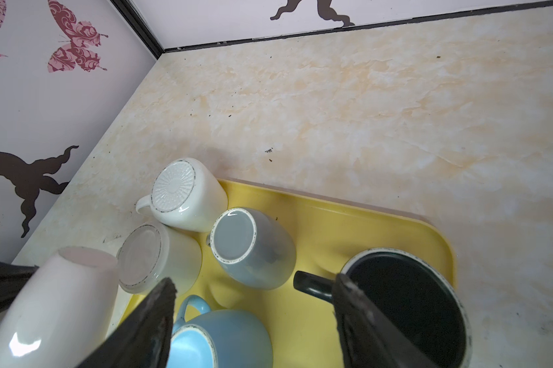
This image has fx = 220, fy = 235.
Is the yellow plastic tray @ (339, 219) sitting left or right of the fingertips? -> right
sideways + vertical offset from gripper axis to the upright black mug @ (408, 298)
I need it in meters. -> 0.107 m to the right, 0.060 m down
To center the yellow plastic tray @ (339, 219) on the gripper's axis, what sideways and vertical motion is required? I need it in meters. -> 0.110 m to the right, 0.101 m down
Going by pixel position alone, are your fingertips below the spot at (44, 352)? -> no
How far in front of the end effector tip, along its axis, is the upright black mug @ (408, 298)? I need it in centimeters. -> 3.8 cm
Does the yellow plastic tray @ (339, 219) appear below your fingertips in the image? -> no
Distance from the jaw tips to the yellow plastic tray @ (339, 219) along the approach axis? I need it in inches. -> 6.5 in
